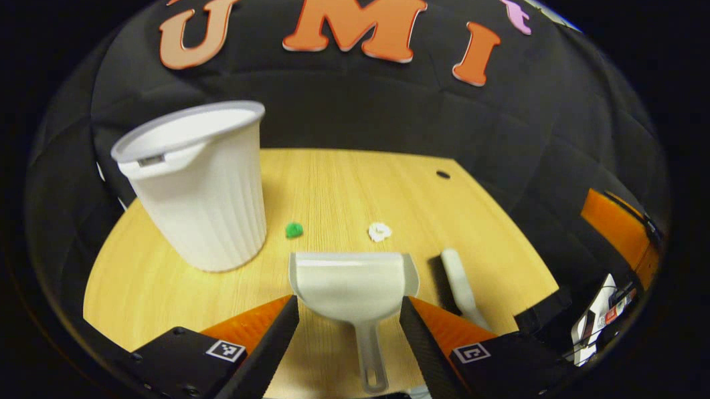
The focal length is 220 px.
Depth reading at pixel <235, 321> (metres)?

0.095 m

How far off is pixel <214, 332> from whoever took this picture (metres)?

0.076 m

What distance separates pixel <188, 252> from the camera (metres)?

0.227 m

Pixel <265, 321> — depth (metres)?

0.104 m

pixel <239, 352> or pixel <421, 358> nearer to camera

pixel <239, 352>

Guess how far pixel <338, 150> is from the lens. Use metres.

0.747 m

